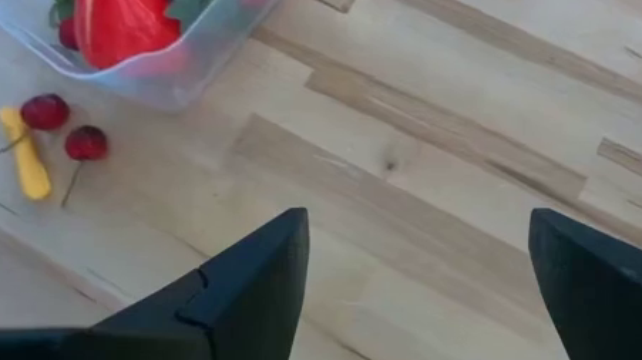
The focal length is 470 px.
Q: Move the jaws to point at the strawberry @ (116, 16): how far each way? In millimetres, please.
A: left 159 millimetres; up 35 millimetres
